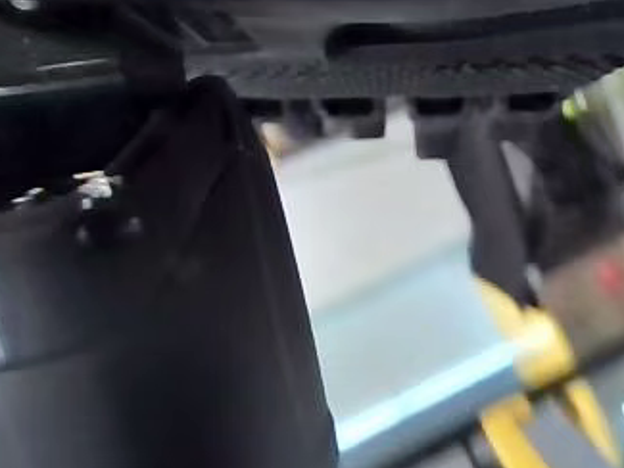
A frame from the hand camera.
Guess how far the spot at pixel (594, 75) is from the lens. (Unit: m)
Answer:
0.079m.
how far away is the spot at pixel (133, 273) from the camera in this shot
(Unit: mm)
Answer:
54mm.
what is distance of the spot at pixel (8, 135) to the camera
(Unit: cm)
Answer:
6.3cm.
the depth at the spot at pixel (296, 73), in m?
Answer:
0.077m.
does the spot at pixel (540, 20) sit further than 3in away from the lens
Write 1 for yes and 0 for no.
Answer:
0
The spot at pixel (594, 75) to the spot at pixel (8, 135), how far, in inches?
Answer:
3.0in.
